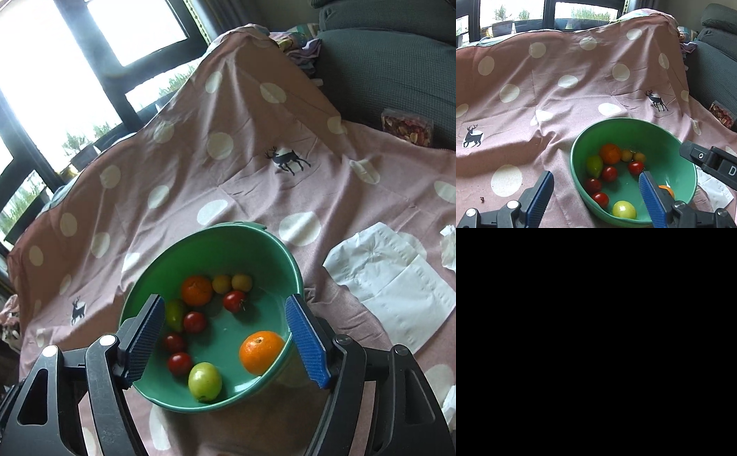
distance between the green bowl at [674, 143] and the pale green fruit at [623, 209] - 15.5 cm.
the pale green fruit at [623, 209]-to-pink spotted cloth at [509, 110] depth gap - 20.8 cm.
camera range to the green bowl at [674, 143] - 26.5 cm.
deeper of the point at [593, 188] and the point at [516, 90] - The point at [516, 90].
the point at [566, 40] distance to camera - 56.4 cm.
line length the point at [540, 183] to the point at [592, 175] - 17.7 cm.
